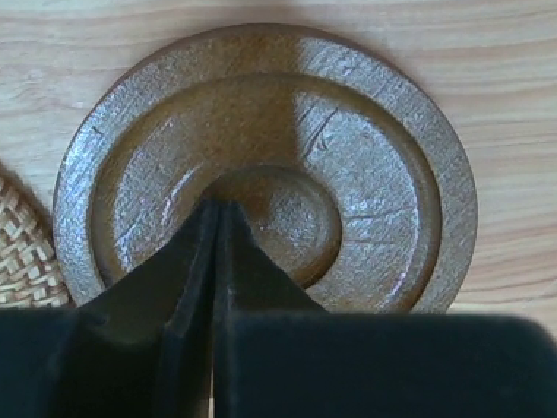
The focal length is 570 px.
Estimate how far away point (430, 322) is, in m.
0.033
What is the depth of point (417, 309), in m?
0.160
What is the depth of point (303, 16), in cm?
13.7
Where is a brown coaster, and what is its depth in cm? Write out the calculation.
Position in the image: (278, 119)
Edge pixels: (65, 159), (469, 173)
Apparent size = sqrt((469 - 65)**2 + (173 - 159)**2) = 404 px
Real size ~ 10.4 cm
Depth = focal length * real size / apparent size = 570 * 10.4 / 404 = 14.7 cm
